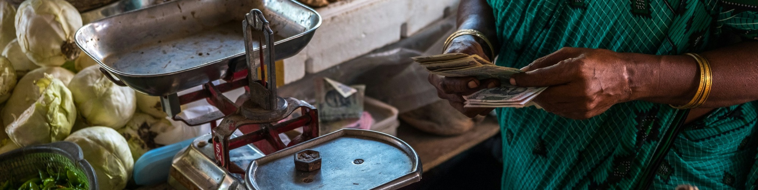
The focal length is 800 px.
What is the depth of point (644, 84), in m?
1.03
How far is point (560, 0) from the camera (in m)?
1.16
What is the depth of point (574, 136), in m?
1.21
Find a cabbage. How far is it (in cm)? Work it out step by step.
Position in the image: (44, 115)
Opposite edges: (19, 145), (67, 89)
Apparent size = √((67 − 19)² + (145 − 89)²) = 74 px
Physical size ≈ 12.1 cm
Depth = focal length × physical size ÷ apparent size = 800 × 12.1 ÷ 74 = 130.8 cm
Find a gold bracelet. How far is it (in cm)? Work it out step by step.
Position in the image: (702, 83)
Opposite edges: (694, 107), (705, 58)
Apparent size = √((705 − 694)² + (107 − 58)²) = 50 px
Physical size ≈ 6.4 cm
Depth = focal length × physical size ÷ apparent size = 800 × 6.4 ÷ 50 = 102.4 cm
